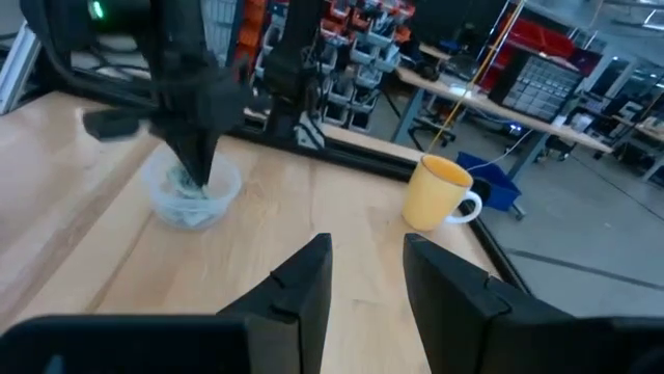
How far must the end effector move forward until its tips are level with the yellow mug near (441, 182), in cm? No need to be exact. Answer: 35 centimetres
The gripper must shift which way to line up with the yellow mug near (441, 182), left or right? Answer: right
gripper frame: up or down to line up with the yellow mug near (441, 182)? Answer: down
